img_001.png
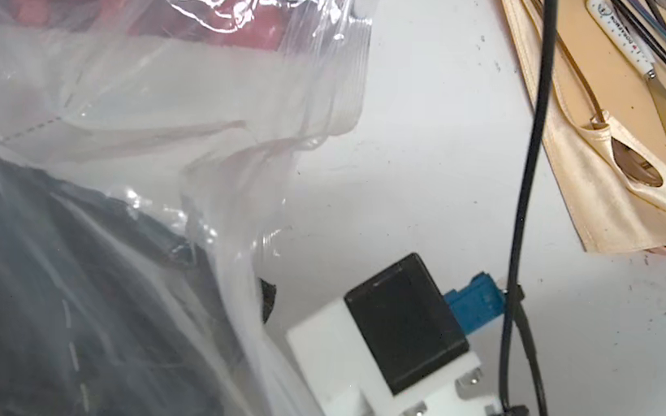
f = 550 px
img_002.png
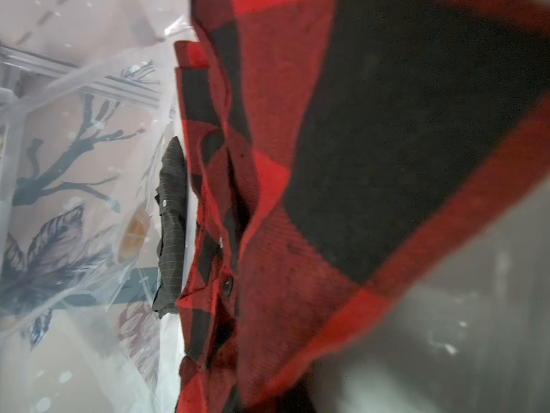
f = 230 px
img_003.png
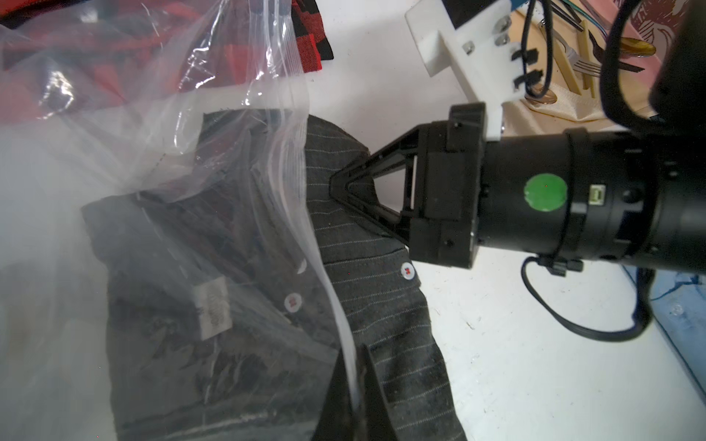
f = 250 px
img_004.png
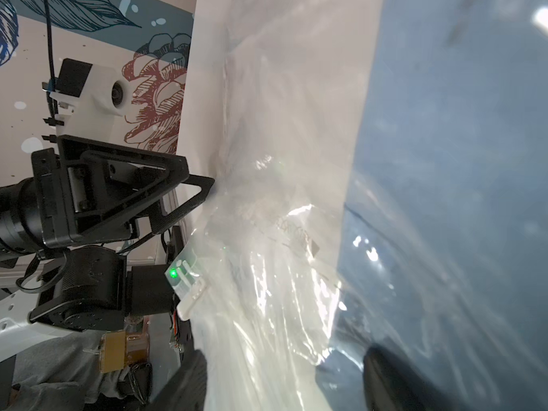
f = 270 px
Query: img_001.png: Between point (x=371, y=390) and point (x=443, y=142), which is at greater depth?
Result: Looks like point (x=443, y=142).
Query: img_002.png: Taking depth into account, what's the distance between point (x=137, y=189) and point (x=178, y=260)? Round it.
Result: ~15 inches
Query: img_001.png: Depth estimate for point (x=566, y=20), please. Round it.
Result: Close to 19 inches.
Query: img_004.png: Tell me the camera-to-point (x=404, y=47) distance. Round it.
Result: Somewhere near 3 inches.
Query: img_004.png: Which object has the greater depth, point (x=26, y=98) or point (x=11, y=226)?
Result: The more distant is point (x=26, y=98).
